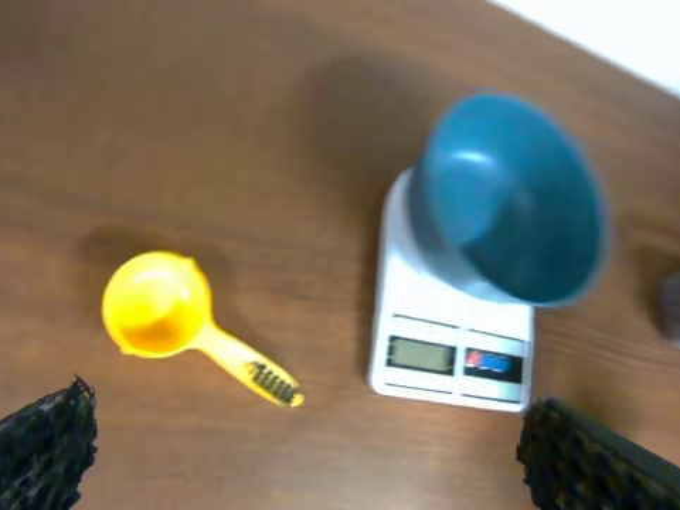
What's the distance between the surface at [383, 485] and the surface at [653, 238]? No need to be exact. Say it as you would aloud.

Forty-seven centimetres

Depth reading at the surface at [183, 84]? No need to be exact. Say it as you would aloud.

Thirty-seven centimetres

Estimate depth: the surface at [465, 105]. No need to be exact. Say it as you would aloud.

Thirty-five centimetres

